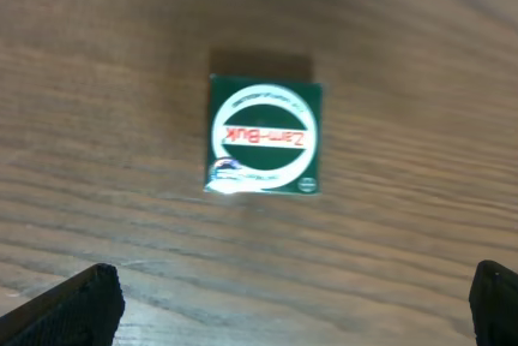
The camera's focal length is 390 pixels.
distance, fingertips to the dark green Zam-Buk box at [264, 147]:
11.9 centimetres
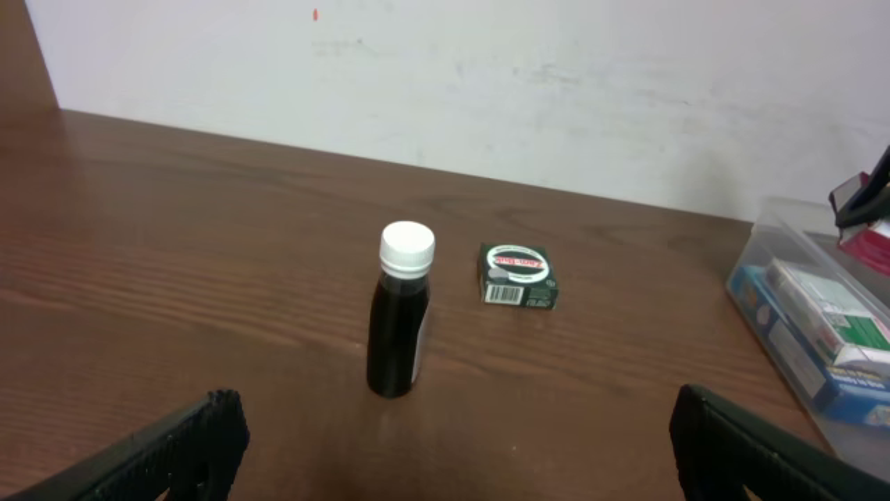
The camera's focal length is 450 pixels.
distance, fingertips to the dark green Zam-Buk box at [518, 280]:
29.2 centimetres
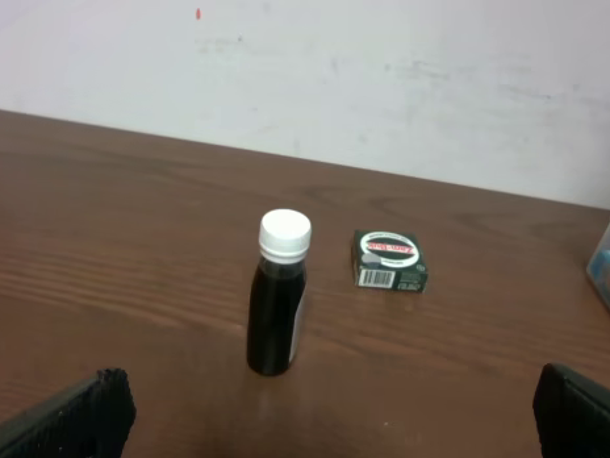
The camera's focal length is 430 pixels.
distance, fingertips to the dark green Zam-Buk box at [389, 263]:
29.3 centimetres
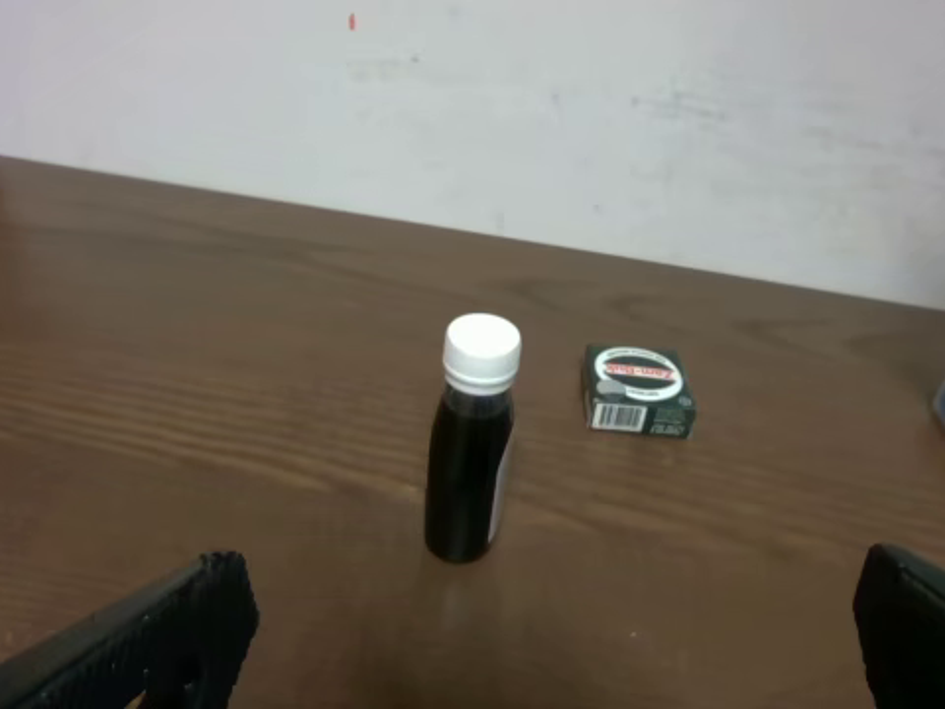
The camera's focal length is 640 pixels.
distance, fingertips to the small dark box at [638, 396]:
29.1 centimetres
